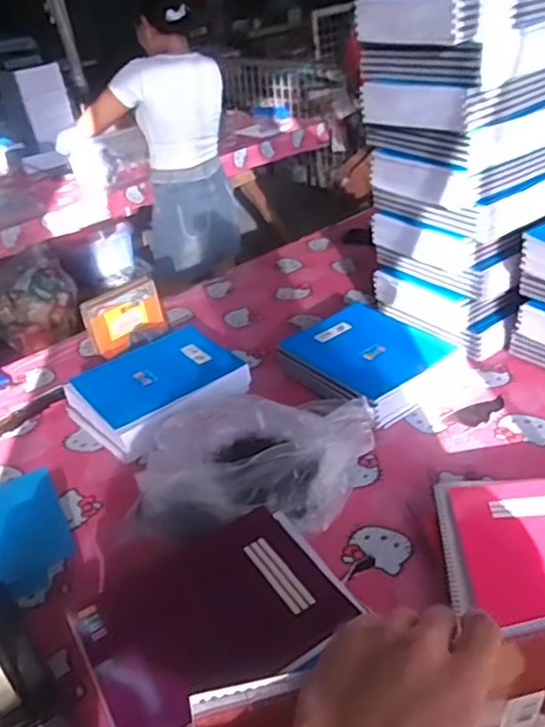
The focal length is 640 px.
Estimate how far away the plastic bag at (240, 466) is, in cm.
89.9
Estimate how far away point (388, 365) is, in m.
1.09
